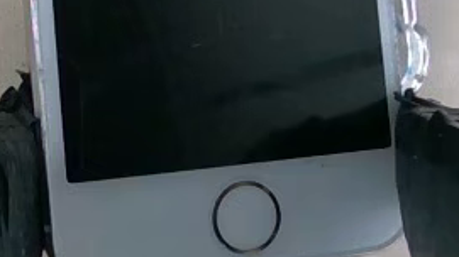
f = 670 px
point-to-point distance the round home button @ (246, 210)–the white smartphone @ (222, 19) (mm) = 28
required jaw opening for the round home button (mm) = 10
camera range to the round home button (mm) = 96
